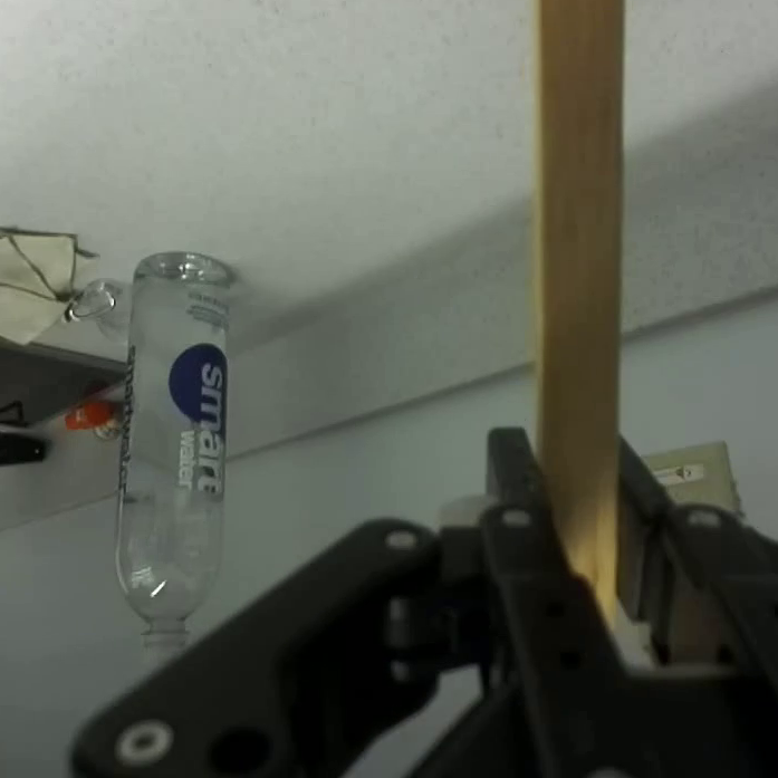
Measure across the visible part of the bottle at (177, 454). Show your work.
True span ≈ 6.9 cm
Opposite edges: (122, 452), (224, 457)
Span in the image = √((224 − 122)² + (457 − 452)²) = 102 px
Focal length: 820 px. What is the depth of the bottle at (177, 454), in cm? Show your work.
Depth = focal length × true span / span in the image = 820 × 6.9 / 102 = 55.5 cm
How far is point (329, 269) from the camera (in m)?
0.644
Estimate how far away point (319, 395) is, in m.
0.709
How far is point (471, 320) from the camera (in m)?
0.604
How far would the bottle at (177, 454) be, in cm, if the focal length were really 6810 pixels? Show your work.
Depth = focal length × true span / span in the image = 6810 × 6.9 / 102 = 460.7 cm
